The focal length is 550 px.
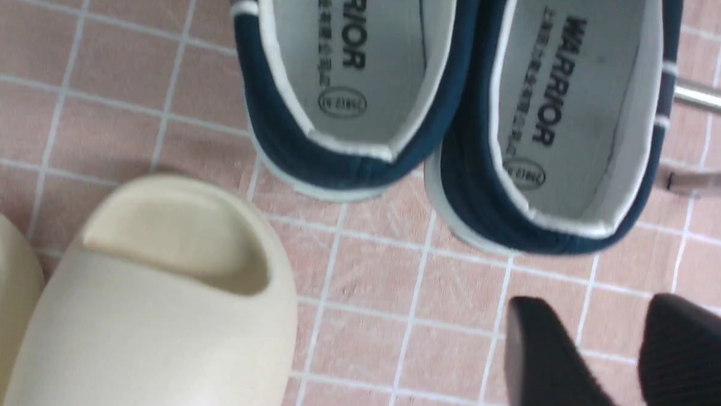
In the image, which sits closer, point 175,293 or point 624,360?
point 175,293

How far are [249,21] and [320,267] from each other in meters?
0.173

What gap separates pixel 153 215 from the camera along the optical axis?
0.853 ft

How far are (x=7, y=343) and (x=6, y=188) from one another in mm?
81

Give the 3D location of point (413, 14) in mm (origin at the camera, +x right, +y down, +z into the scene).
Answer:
(15, -54, 158)

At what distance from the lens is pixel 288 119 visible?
0.451ft

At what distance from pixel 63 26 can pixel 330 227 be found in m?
0.169

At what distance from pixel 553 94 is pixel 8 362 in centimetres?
24.4

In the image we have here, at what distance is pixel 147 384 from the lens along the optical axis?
20.8 centimetres

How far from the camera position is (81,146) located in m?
0.279

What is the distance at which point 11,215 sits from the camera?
0.275 meters

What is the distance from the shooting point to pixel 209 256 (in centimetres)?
26.4

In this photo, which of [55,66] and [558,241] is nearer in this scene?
[558,241]

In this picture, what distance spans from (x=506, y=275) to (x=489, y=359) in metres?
0.048

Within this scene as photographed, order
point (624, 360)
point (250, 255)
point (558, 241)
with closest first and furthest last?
1. point (558, 241)
2. point (250, 255)
3. point (624, 360)

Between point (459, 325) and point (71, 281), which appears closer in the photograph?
point (71, 281)

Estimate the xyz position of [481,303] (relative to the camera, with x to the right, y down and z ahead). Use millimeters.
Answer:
(67, 56, 302)

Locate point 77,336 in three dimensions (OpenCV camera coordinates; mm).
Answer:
(-107, 51, 210)

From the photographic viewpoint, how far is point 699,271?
317 mm

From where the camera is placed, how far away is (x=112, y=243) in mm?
253

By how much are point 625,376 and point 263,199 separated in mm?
227

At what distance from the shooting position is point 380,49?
0.157 m

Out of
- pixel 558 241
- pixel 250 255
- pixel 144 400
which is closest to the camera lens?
pixel 558 241
